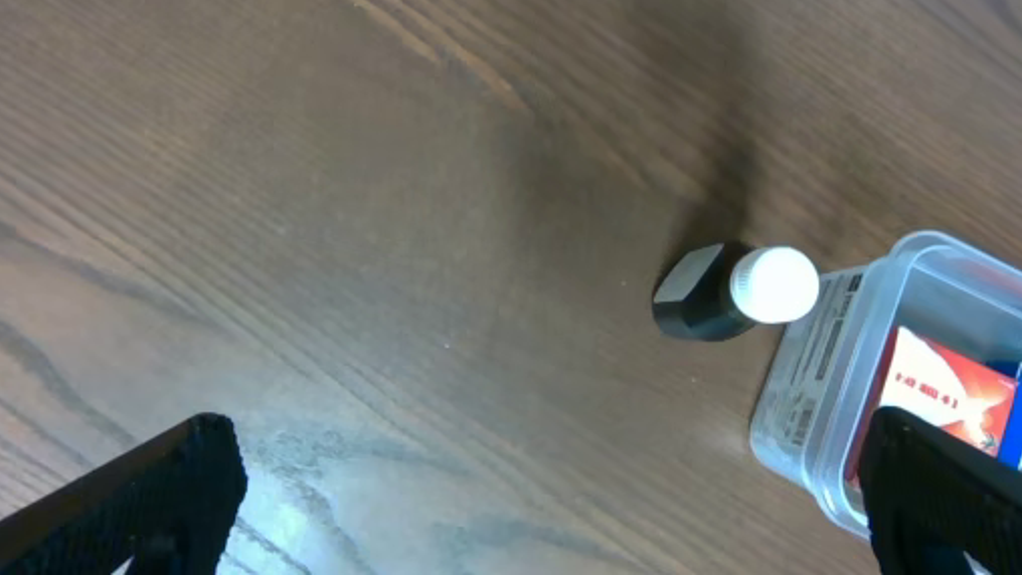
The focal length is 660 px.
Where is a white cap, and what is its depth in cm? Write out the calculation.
Location: (775, 284)
Endpoints: (729, 285), (817, 285)
Size in the image = 817 − 729 = 88 px
Actual size ≈ 3.4 cm
Distance from the camera = focal length × actual size ÷ size in the image = 660 × 3.4 ÷ 88 = 25.5 cm
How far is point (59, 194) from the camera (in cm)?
33.4
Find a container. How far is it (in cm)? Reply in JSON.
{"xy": [940, 290], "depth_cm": 31.9}
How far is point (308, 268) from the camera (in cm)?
34.4
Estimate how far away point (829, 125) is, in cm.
39.7
